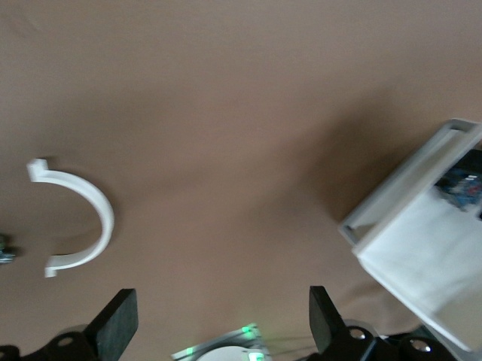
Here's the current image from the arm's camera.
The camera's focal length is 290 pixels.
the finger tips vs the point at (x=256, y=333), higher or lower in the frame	higher
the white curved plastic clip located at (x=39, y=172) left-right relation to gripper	left
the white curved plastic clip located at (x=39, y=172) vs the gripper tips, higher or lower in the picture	higher
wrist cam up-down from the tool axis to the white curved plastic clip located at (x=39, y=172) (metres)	0.06 up
